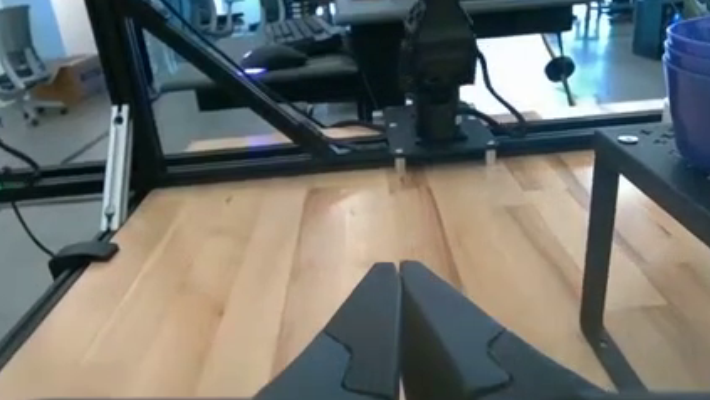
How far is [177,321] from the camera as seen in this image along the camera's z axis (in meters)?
0.413

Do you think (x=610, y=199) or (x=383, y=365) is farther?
(x=610, y=199)

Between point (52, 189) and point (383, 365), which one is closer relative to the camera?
point (383, 365)

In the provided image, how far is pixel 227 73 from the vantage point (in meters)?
0.643

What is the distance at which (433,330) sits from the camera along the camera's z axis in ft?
0.255

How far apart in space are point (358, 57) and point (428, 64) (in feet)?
1.204

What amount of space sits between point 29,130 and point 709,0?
4623mm

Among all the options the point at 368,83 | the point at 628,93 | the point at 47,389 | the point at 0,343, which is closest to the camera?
the point at 47,389

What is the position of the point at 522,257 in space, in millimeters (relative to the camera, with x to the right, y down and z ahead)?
(138, 48, 450)

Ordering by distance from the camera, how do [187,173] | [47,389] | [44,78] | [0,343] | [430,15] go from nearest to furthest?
[47,389], [0,343], [430,15], [187,173], [44,78]

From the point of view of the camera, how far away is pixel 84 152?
342.5cm

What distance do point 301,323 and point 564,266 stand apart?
21.3cm

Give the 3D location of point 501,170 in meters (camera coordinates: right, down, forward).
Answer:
(0.165, -0.033, 0.617)

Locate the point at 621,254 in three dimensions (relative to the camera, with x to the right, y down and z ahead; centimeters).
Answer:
(21.6, 4.4, 44.1)

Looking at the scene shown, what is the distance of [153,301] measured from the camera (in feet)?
1.452

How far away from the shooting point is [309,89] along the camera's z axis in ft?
3.094

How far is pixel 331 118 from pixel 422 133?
0.299 meters

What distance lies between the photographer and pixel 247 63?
0.957 m

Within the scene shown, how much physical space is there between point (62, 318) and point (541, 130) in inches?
22.44

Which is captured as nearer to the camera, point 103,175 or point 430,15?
point 430,15

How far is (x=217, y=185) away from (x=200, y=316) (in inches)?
10.78

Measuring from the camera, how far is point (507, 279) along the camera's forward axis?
425 millimetres

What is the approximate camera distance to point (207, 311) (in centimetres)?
42.3
